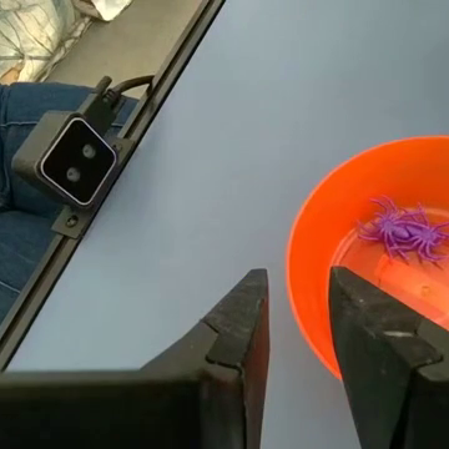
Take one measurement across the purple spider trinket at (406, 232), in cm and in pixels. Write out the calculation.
Real size ≈ 2.7 cm
Opposite edges: (396, 253), (419, 206)
Size in pixels = √((419 − 396)² + (253 − 206)²) = 52 px
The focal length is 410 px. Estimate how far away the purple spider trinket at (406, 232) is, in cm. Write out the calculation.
Distance from the camera = focal length × real size ÷ size in pixels = 410 × 2.7 ÷ 52 = 21.3 cm
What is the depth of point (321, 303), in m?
0.190
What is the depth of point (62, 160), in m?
0.234
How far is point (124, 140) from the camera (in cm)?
28.5
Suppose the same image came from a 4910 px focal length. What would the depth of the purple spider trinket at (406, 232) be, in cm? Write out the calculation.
Distance from the camera = focal length × real size ÷ size in pixels = 4910 × 2.7 ÷ 52 = 254.9 cm
